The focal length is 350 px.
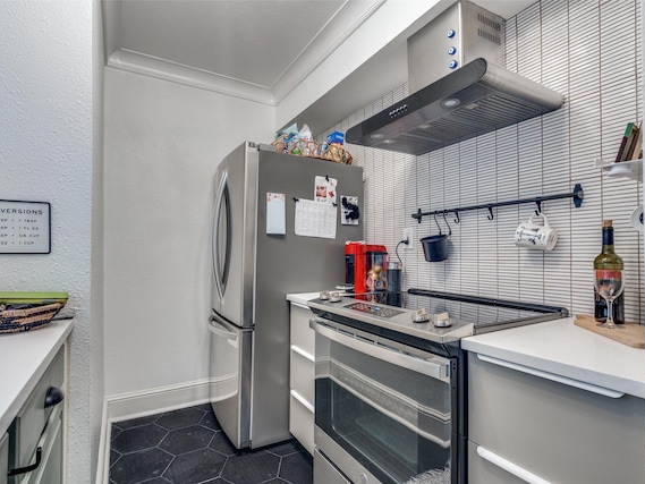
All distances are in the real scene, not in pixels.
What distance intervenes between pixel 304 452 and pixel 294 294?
2.83 ft

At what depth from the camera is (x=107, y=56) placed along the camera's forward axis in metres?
2.26

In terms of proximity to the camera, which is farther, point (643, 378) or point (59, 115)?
point (59, 115)

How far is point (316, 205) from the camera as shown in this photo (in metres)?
2.15

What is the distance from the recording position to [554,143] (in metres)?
1.38

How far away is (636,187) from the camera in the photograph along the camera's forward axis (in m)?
1.14

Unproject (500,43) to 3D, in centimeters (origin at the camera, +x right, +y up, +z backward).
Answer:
(79, 88, -156)

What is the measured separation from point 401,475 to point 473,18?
5.77ft

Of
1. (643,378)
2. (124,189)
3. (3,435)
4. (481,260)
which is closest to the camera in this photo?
(3,435)

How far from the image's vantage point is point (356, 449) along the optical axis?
1.38 meters

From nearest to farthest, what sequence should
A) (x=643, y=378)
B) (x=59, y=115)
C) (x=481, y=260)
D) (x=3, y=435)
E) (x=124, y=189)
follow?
(x=3, y=435)
(x=643, y=378)
(x=59, y=115)
(x=481, y=260)
(x=124, y=189)

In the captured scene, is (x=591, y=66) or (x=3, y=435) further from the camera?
(x=591, y=66)

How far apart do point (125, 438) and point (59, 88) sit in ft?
6.35

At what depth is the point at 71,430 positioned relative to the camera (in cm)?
112

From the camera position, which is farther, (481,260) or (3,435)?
(481,260)

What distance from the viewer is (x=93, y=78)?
1217mm

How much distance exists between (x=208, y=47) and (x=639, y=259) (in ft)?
8.05

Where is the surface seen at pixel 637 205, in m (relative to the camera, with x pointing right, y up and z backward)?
(1.02, 0.12, -1.13)

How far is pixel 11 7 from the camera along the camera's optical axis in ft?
3.53

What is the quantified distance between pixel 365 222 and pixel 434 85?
48.7 inches

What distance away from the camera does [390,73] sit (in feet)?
6.40

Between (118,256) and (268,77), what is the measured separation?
5.45 feet

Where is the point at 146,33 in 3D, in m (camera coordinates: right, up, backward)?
(-1.05, 1.25, -2.12)
